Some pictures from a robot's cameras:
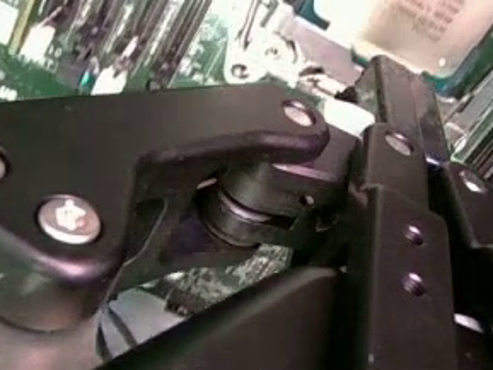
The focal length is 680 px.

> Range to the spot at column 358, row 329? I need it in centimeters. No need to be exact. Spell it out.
seven centimetres
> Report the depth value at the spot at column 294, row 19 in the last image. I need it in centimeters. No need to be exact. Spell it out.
eighteen centimetres
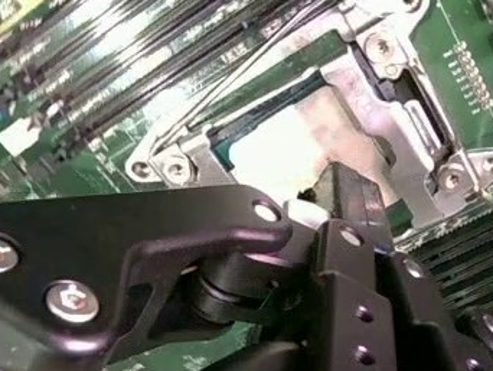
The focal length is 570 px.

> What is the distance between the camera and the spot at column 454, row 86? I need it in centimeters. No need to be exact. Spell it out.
sixteen centimetres
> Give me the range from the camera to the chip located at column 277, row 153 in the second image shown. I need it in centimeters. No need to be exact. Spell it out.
seventeen centimetres
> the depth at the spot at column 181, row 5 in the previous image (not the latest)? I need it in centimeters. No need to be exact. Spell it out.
eighteen centimetres
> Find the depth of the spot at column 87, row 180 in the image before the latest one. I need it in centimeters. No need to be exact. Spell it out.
eight centimetres
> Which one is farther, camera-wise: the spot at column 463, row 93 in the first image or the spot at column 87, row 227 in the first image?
the spot at column 463, row 93 in the first image
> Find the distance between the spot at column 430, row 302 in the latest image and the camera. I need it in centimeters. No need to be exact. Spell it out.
eleven centimetres
